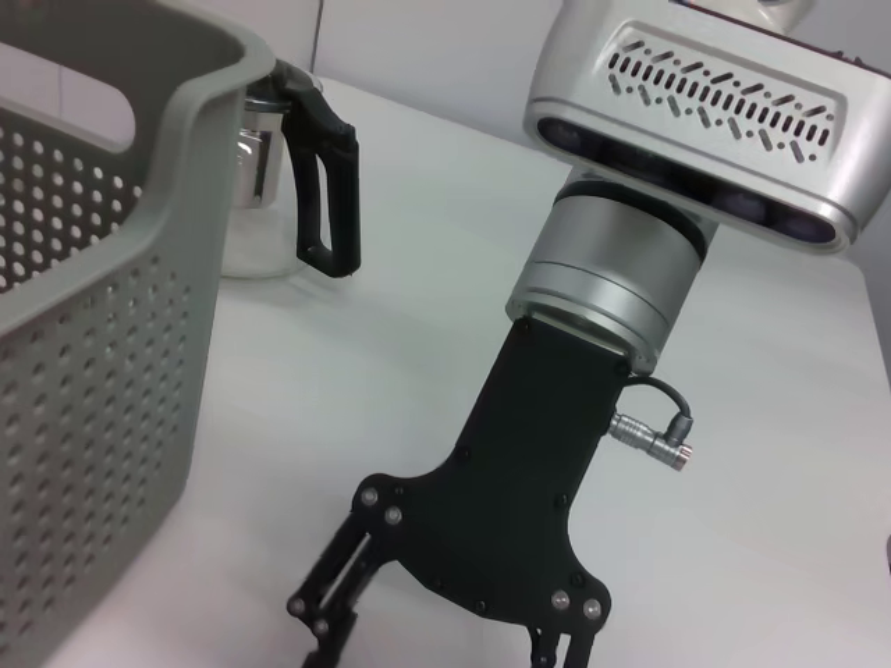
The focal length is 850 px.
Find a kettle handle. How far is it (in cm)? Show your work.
Pixel: (313, 131)
Edge pixels: (311, 79), (338, 277)
Span in pixels = √((338 - 311)² + (277 - 79)²) = 200 px
True span ≈ 11.5 cm
Distance from the camera = focal length × true span / span in pixels = 850 × 11.5 / 200 = 48.9 cm
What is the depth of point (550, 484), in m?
0.253
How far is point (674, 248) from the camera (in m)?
0.253
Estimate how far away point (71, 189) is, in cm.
35.1
